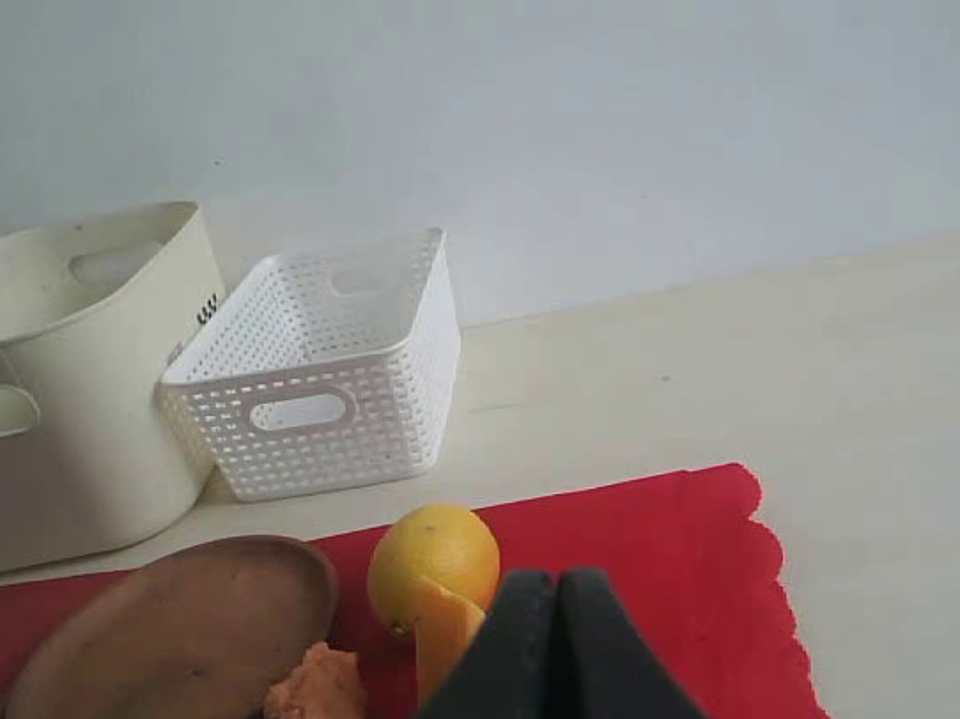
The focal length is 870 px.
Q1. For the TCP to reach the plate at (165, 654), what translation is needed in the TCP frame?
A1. 17.9 centimeters left, then 18.6 centimeters down, then 24.6 centimeters forward.

